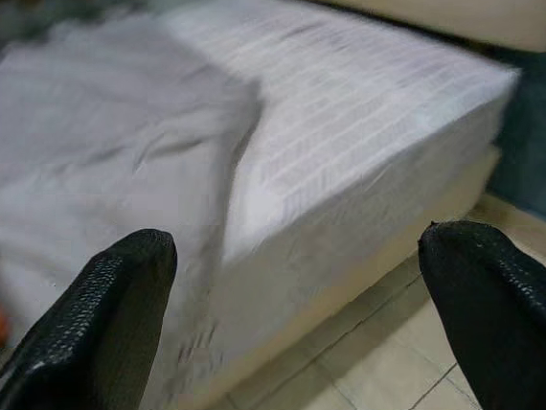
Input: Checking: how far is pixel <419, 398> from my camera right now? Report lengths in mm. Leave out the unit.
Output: 768
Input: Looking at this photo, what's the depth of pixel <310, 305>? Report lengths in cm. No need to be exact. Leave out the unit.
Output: 66
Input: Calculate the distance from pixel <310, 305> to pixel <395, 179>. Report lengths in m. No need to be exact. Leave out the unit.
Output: 0.25
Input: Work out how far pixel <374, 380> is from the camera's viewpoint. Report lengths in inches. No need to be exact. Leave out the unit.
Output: 31
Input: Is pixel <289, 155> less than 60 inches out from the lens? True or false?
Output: True.
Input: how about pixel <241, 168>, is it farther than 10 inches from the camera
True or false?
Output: True.
